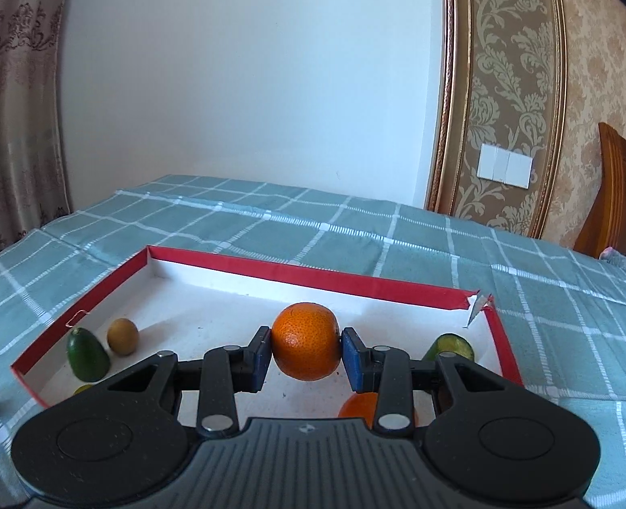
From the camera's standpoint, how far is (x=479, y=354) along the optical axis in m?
0.203

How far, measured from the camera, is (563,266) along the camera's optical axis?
36.4 cm

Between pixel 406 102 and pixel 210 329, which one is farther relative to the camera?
pixel 406 102

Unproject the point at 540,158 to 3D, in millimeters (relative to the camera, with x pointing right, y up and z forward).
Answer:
(632, 270, 629)

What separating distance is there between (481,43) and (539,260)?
1.811ft

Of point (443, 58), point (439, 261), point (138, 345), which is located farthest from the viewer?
point (443, 58)

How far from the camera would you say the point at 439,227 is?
1.493 ft

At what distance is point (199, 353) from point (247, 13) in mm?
835

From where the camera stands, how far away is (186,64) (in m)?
0.678

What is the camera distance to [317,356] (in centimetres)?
11.9

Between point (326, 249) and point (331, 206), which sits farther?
point (331, 206)

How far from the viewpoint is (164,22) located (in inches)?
23.99

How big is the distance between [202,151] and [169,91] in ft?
0.725

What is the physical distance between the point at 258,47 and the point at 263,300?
715mm

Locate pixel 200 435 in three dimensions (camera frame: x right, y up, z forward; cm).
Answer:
(-2.3, -3.7, 5.1)

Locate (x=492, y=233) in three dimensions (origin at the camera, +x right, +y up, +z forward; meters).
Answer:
(0.312, 0.038, 0.457)

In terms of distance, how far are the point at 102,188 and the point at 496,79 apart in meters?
1.250

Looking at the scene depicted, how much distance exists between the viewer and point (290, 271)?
25.3cm

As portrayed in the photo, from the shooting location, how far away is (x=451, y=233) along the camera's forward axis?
1.437 feet

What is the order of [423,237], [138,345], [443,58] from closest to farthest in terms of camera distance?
[138,345]
[423,237]
[443,58]

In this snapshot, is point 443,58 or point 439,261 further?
point 443,58

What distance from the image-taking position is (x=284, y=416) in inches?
6.33

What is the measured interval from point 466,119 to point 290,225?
530 millimetres
